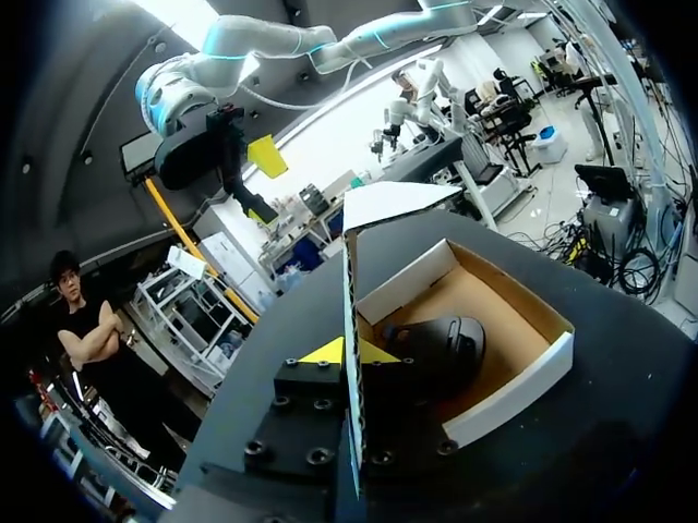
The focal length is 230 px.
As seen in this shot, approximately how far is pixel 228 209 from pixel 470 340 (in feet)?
18.633

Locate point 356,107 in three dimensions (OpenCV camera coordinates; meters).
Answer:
(0.108, -3.160, 4.167)

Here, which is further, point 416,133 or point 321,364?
point 416,133

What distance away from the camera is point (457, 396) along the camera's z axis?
0.433 feet

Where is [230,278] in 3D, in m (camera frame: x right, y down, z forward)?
(-2.139, 0.400, 3.695)

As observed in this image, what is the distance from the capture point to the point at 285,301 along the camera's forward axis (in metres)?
0.716

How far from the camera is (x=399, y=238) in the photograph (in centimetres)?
47.9

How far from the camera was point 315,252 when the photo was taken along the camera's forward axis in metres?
4.670

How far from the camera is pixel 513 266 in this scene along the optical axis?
0.622ft

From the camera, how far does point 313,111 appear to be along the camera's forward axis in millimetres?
4047

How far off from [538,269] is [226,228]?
5.154 metres

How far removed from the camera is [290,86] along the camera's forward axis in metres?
3.599

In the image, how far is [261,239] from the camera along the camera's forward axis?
5.049m

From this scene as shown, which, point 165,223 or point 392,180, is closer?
point 392,180

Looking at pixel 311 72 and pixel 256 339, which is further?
pixel 311 72

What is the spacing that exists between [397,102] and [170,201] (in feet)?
14.208

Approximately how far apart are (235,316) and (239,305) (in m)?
2.815
